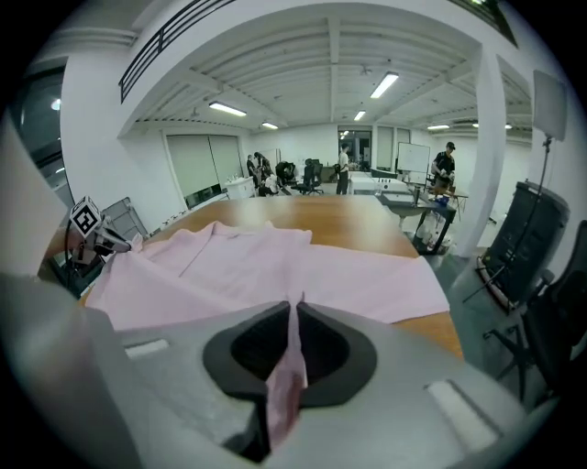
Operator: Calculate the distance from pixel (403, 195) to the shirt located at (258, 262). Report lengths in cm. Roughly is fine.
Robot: 168
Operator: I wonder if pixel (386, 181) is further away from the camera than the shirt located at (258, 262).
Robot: Yes
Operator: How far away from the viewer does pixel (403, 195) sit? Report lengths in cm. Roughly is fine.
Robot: 126
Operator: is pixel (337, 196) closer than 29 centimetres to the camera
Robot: No
